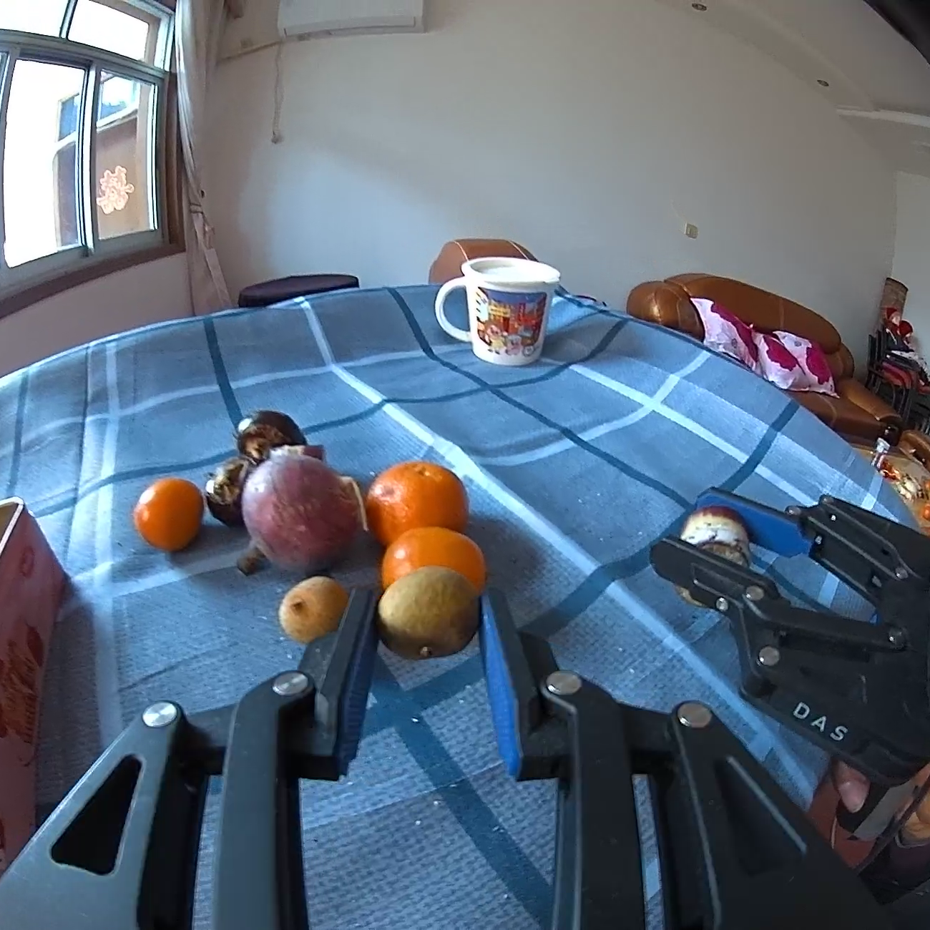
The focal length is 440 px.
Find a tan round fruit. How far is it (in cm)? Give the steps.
Location: (430, 612)
Edges: (378, 614), (478, 609)
Apparent span = sqrt((478 - 378)^2 + (614 - 609)^2) = 100 px
Real span: about 2.6 cm
Distance from the camera = focal length * real span / apparent span = 440 * 2.6 / 100 = 11.4 cm
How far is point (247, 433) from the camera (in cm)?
22.8
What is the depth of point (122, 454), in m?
0.254
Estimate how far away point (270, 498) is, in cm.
16.3
